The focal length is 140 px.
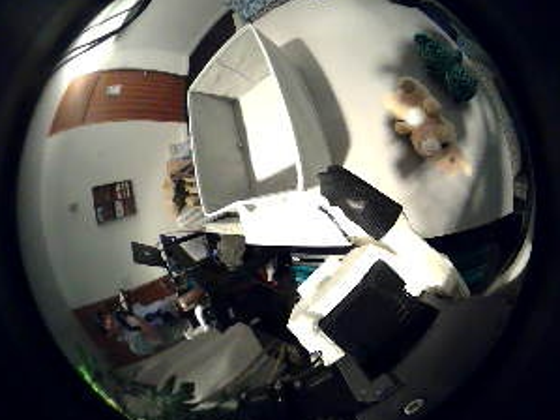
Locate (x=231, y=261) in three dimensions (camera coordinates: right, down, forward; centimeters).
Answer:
(-47.3, 51.1, 130.5)

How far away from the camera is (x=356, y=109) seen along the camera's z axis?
0.713 ft

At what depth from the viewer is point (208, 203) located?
0.921ft

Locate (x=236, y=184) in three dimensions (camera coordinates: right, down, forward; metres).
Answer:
(-0.109, -0.064, 0.346)

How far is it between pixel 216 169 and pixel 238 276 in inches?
28.18

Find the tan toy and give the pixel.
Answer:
[422,124]

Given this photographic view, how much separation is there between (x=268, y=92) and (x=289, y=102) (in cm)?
23.0

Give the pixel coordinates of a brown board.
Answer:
[118,98]

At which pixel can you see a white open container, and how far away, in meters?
(255, 113), 0.331 meters

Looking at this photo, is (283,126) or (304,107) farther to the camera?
(283,126)

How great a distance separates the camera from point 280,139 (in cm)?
31.2

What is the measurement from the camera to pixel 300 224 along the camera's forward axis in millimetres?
349

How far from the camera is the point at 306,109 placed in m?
0.195

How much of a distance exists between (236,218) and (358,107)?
0.923 metres

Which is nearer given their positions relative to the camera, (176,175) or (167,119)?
(176,175)

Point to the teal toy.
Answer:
(442, 62)

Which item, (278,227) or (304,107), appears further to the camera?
(278,227)

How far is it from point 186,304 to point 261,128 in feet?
2.822

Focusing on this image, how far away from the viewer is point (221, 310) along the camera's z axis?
0.708 metres

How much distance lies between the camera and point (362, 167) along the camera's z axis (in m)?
0.244

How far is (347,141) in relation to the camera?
0.809 ft
